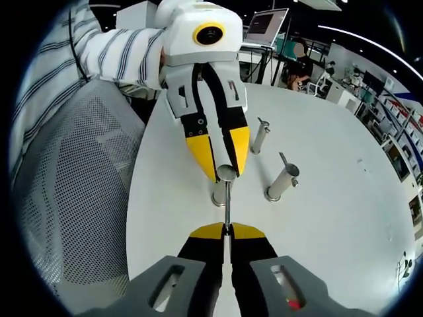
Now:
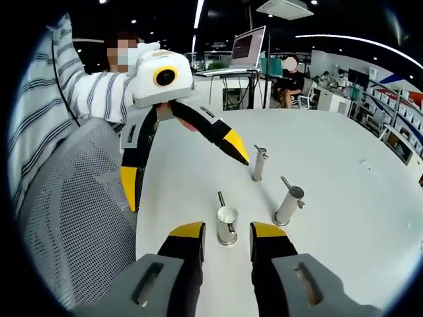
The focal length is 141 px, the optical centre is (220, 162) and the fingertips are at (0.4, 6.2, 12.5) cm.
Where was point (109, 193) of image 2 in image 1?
[106, 153]
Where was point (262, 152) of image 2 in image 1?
[265, 126]
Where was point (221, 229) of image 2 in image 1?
[216, 189]
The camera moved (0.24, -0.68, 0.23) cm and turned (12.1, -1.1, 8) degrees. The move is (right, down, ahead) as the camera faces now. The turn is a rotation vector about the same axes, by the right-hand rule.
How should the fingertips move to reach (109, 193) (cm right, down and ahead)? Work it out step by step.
In image 1: (106, 153)
Lens distortion: too large to triangulate
Depth by eye ≈ 17.7 cm
Right of the camera ≈ -18.5 cm
Down from the camera ≈ 5.3 cm
From the fingertips = (right, down, depth) − fingertips = (-18.5, 5.3, 17.7) − (0.4, 6.2, 12.5) = (-18.9, -0.9, 5.2) cm
Between the fingers? no
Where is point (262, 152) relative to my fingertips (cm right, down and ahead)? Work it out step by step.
In image 1: (265, 126)
Lens distortion: small
With the camera's turn undone = (265, 126) rotated by (-12.1, 1.1, -8) degrees = (263, 150)
Parallax in y = 150 − 152 = -2 px, too small to triangulate
Depth by eye ≈ 20.2 cm
Right of the camera ≈ 6.2 cm
Down from the camera ≈ -1.4 cm
From the fingertips = (right, down, depth) − fingertips = (6.2, -1.4, 20.2) − (0.4, 6.2, 12.5) = (5.8, -7.6, 7.7) cm
Between the fingers? no
